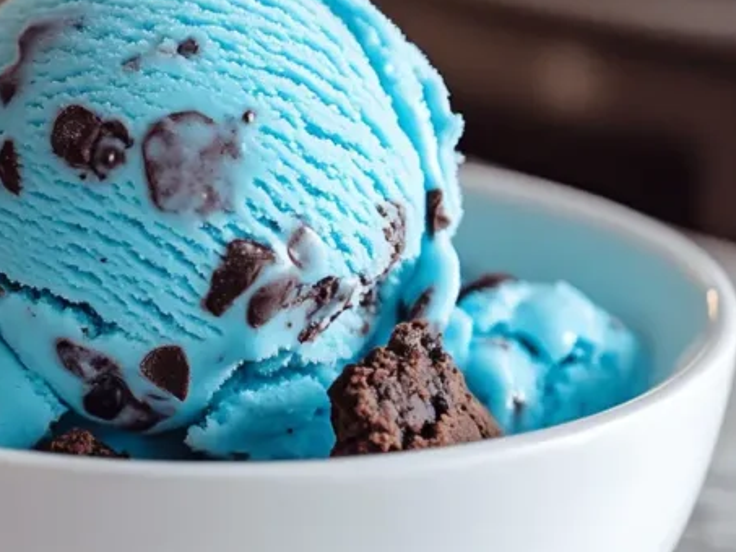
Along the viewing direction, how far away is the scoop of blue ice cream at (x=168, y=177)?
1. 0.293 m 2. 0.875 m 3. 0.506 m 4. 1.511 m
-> 1. 0.293 m
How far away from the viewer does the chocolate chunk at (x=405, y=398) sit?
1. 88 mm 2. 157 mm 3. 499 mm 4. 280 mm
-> 4. 280 mm
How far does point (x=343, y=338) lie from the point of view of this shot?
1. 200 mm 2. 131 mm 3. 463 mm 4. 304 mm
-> 4. 304 mm
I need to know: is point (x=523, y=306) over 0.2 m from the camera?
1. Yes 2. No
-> 1. Yes
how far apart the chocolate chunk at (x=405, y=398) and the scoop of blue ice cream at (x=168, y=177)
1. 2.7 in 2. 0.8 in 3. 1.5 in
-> 3. 1.5 in
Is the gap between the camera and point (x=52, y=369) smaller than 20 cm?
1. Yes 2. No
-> 2. No
